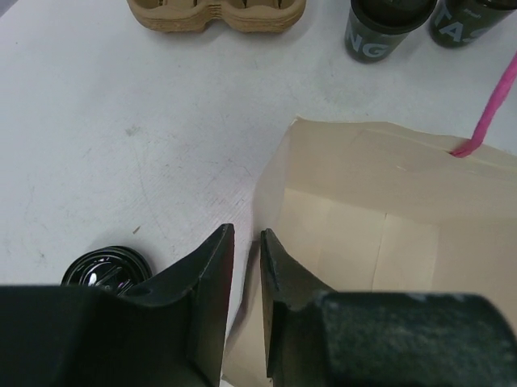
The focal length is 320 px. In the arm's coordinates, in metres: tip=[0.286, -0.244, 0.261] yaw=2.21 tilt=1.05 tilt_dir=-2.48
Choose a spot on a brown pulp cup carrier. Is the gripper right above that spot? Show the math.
Brown pulp cup carrier: at (160, 15)
Spot straight below the gripper: (260, 242)
Error right in the picture ≈ -0.117 m
Error up in the picture ≈ 0.257 m
Picture right, in the arm's axes = (cos(yaw), sin(yaw)) = (cos(2.21), sin(2.21)) = (-0.597, 0.803)
Picture up, in the arm's axes = (-sin(yaw), cos(yaw)) = (-0.803, -0.597)
Move = error right * picture right + error up * picture up = -0.117 * (-0.597, 0.803) + 0.257 * (-0.803, -0.597) = (-0.137, -0.247) m
Target = tip + move = (0.286, -0.244) + (-0.137, -0.247) = (0.149, -0.491) m
Length of the move = sqrt((-0.137)^2 + (-0.247)^2) = 0.282 m
Lined up (within 0.02 m)? 0.282 >= 0.02, so no
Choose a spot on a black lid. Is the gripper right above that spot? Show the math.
Black lid: at (386, 16)
Spot straight below the gripper: (260, 242)
Error right in the picture ≈ 0.128 m
Error up in the picture ≈ 0.226 m
Picture right, in the arm's axes = (cos(yaw), sin(yaw)) = (cos(2.21), sin(2.21)) = (-0.597, 0.803)
Picture up, in the arm's axes = (-sin(yaw), cos(yaw)) = (-0.803, -0.597)
Move = error right * picture right + error up * picture up = 0.128 * (-0.597, 0.803) + 0.226 * (-0.803, -0.597) = (-0.258, -0.032) m
Target = tip + move = (0.286, -0.244) + (-0.258, -0.032) = (0.028, -0.276) m
Length of the move = sqrt((-0.258)^2 + (-0.032)^2) = 0.260 m
Lined up (within 0.02 m)? 0.260 >= 0.02, so no
